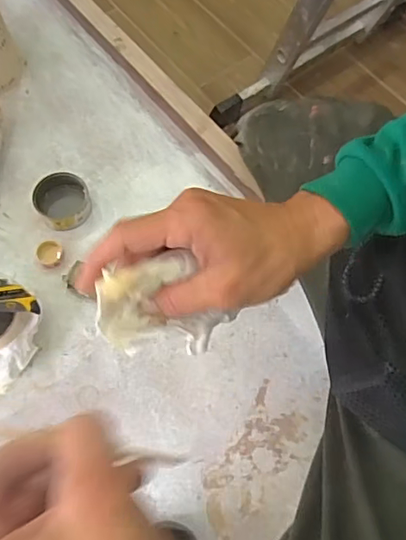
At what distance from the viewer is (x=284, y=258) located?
31.4 cm

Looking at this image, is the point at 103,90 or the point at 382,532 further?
the point at 103,90

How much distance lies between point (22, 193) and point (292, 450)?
21.98 inches

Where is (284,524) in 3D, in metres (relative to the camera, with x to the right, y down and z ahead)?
(0.098, 0.308, 0.679)

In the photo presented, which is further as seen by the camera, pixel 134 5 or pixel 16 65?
pixel 134 5

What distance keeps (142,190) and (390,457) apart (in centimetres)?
56.9

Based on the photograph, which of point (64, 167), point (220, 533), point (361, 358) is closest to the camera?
point (361, 358)

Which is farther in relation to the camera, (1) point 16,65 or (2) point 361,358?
(1) point 16,65

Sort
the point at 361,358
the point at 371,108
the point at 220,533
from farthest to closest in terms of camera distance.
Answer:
the point at 220,533, the point at 371,108, the point at 361,358

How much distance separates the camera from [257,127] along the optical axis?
0.70 m

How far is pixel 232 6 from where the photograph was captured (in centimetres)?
149.2

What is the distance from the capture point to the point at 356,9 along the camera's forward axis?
1.22m

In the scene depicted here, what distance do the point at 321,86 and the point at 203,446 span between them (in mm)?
1026

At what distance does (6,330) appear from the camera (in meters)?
0.69

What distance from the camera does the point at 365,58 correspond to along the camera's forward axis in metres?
1.40

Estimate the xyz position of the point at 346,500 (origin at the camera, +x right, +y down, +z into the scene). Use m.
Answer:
(0.094, 0.151, 0.366)

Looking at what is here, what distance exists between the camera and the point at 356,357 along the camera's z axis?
41.3cm

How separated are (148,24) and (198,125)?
0.76 metres

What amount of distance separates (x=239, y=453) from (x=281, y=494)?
6.9cm

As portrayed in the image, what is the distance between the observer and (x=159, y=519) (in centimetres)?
67.0

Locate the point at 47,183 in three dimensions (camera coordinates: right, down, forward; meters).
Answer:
(-0.242, -0.135, 0.797)

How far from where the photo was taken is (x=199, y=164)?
2.812 ft

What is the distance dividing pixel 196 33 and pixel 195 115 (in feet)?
2.34
